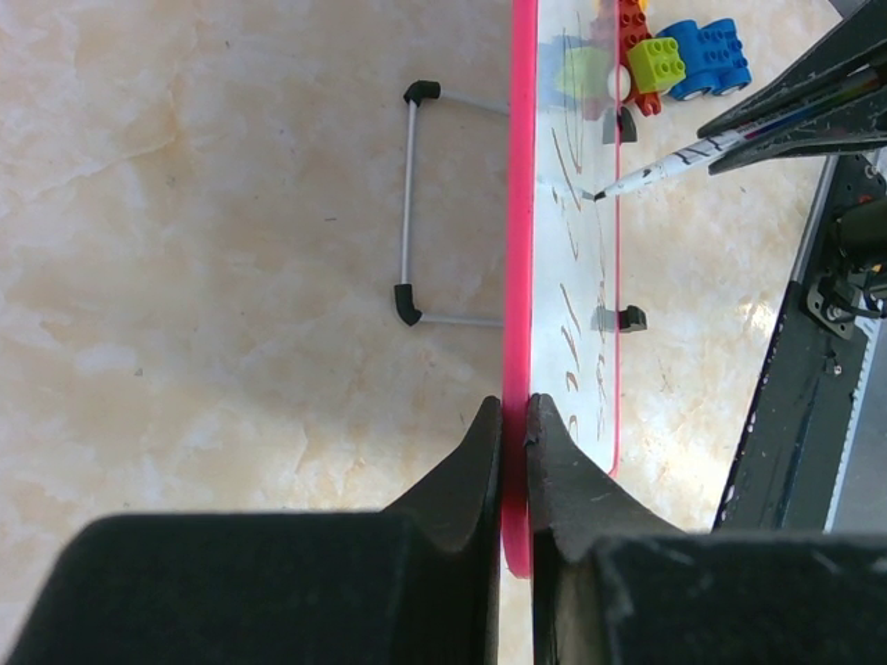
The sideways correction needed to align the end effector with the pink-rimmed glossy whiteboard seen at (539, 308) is 0.5 cm to the right.
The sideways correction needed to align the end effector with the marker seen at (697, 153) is 8.1 cm to the right.
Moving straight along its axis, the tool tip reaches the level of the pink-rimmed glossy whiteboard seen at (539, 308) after 2.1 cm.
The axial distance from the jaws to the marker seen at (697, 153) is 15.4 cm.
